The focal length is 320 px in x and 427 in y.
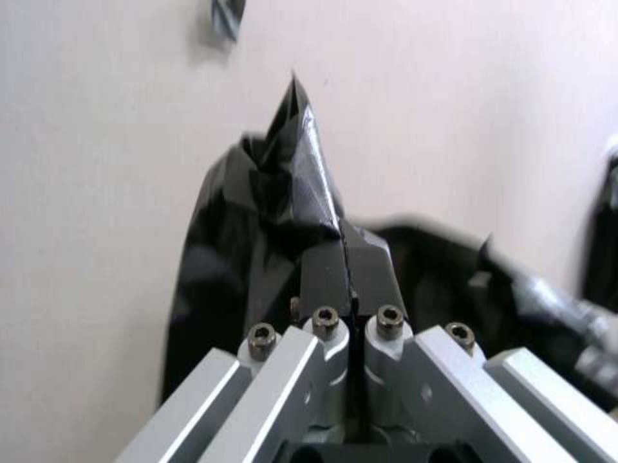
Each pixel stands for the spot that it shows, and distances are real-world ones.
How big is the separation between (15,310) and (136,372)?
13.3cm

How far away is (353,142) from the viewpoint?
527 mm

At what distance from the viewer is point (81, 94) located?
1.087 feet

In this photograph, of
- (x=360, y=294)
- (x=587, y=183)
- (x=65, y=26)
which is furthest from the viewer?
(x=587, y=183)

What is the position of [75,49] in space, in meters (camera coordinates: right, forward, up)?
(-0.245, 0.324, 0.144)

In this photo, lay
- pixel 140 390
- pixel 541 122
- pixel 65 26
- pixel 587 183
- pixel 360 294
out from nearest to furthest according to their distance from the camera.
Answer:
pixel 360 294 < pixel 65 26 < pixel 140 390 < pixel 541 122 < pixel 587 183

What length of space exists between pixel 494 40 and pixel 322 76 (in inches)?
17.60

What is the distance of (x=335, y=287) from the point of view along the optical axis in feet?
0.387

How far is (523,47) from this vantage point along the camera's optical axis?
2.422ft

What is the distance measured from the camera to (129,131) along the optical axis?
0.358 metres

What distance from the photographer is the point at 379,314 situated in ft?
0.335

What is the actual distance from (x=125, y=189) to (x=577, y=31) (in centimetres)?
112.0

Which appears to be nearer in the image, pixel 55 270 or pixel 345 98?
pixel 55 270

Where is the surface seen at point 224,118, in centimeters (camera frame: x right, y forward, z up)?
(-11.3, 41.1, 11.4)

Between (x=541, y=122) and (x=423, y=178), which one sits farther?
(x=541, y=122)

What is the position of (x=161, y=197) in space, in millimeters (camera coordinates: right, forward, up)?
(-183, 386, 34)

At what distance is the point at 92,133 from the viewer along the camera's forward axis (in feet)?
1.117

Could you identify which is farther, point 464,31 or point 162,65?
point 464,31

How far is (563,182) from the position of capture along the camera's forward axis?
0.959m

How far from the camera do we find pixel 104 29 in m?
0.334

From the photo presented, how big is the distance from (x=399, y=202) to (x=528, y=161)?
47.4cm

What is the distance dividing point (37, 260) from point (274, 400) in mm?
381
